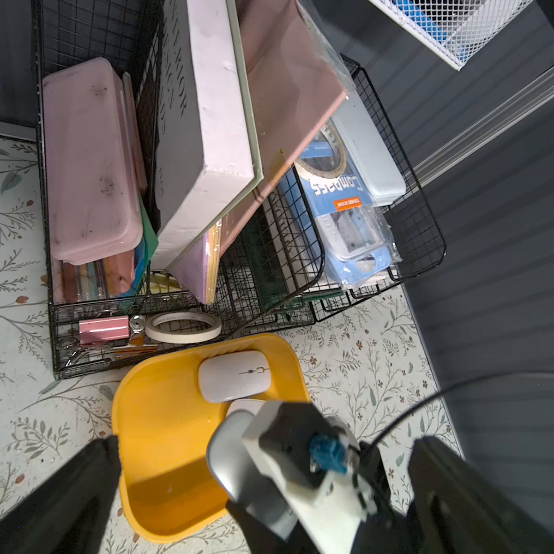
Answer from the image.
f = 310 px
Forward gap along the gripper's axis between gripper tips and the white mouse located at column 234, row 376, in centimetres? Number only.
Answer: 25.1
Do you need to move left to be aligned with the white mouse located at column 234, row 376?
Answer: Yes.
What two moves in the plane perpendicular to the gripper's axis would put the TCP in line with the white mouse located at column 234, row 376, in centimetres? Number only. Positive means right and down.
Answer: [-3.3, 21.0]
